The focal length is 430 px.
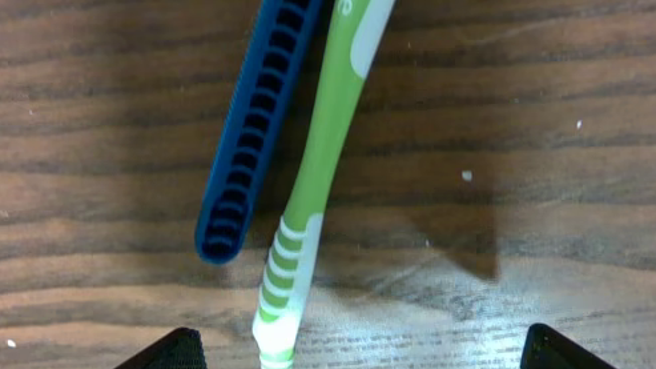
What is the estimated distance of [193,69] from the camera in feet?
0.34

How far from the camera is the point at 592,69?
0.09 metres

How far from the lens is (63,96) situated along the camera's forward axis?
109 millimetres

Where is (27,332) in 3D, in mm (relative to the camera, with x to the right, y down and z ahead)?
(-87, 43, 127)

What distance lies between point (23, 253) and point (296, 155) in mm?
81

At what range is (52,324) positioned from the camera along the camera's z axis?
0.13 m

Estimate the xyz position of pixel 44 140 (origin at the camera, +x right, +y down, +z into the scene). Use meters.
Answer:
(-0.071, -0.011, 0.112)

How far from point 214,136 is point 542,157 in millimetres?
78

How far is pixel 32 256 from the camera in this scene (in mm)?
121

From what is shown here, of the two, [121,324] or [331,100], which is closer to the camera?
[331,100]

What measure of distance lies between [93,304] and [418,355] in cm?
9.1

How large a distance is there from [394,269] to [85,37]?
9.3 cm

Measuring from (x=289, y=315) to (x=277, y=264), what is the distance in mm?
14

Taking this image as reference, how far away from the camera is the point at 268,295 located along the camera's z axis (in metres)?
0.10

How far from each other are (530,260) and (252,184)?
7.1cm

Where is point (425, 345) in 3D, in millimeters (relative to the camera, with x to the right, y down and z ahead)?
(26, 43, 114)

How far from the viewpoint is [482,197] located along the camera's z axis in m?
0.10

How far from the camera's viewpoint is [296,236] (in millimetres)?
99

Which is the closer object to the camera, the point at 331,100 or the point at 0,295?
the point at 331,100

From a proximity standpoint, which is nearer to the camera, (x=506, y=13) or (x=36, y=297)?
(x=506, y=13)

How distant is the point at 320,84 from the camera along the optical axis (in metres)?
0.09
